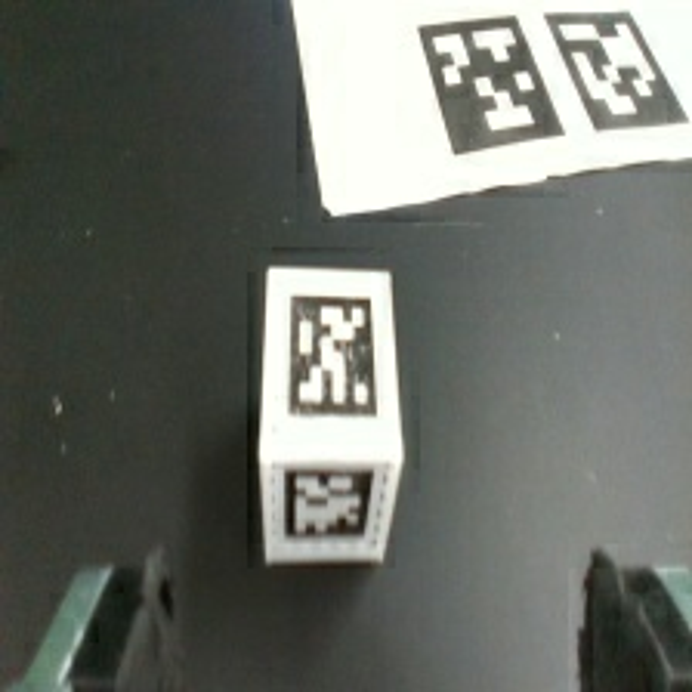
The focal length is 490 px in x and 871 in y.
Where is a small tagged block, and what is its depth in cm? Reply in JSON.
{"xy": [329, 430], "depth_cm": 10.5}
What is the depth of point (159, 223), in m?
0.162
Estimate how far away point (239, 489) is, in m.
0.131
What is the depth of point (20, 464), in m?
0.128
